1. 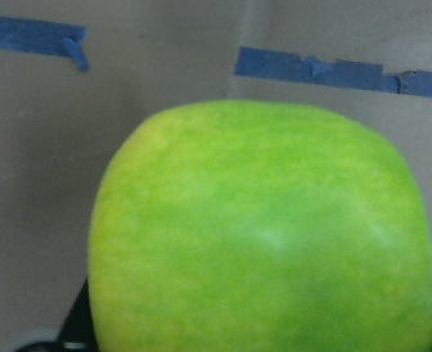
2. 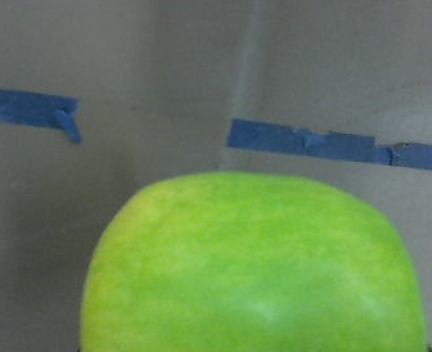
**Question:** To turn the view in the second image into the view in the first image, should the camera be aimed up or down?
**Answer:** Down

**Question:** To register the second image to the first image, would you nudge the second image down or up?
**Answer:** Up

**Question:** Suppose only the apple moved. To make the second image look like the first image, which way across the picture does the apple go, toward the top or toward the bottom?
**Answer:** Toward the top

